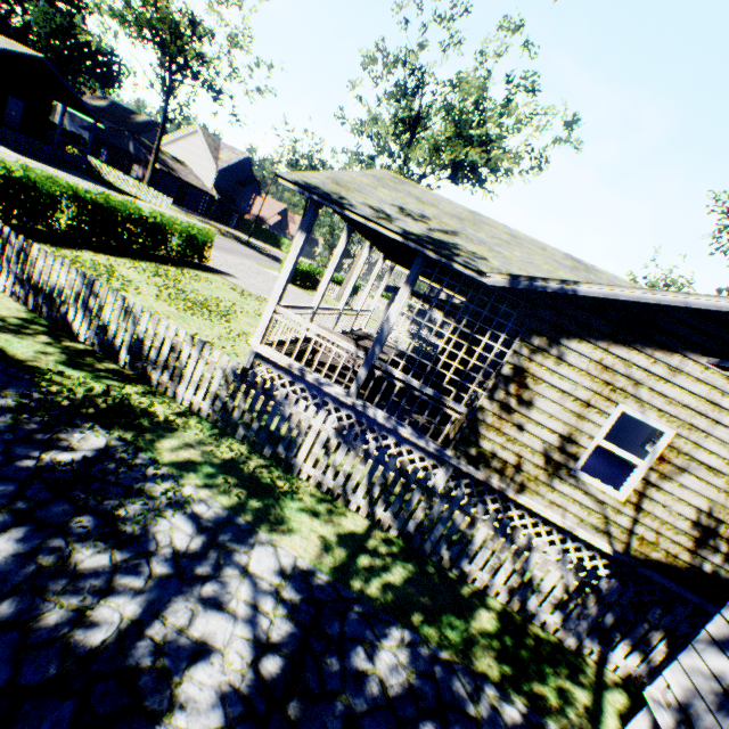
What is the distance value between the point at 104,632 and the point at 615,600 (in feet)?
20.9

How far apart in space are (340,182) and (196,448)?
6.34m

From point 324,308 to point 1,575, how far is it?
900 centimetres

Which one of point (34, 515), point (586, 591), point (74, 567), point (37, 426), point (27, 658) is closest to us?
point (27, 658)

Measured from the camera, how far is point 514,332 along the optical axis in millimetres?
7922

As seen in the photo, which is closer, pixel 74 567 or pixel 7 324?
pixel 74 567

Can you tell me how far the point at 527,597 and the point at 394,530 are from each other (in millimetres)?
2643

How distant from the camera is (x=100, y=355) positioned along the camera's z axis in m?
6.91

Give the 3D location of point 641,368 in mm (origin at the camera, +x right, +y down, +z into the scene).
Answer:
(4970, 71, 6531)

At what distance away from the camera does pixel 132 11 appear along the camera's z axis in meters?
30.6

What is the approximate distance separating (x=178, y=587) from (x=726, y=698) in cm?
525

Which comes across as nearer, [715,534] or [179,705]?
[179,705]

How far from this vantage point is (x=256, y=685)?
323 cm

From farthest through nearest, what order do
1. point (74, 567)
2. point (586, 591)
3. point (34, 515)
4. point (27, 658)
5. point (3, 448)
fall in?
1. point (586, 591)
2. point (3, 448)
3. point (34, 515)
4. point (74, 567)
5. point (27, 658)

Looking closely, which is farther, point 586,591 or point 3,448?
point 586,591

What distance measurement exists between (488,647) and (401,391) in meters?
6.64

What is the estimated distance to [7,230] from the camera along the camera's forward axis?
23.0ft

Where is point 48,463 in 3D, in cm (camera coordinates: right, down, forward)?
(-372, 116, 429)

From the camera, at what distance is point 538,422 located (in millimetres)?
7059

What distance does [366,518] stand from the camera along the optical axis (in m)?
6.13

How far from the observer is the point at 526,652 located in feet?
16.6

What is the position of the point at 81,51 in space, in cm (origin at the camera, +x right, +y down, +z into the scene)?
(-4400, -4860, 5666)

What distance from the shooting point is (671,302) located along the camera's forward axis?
586 cm
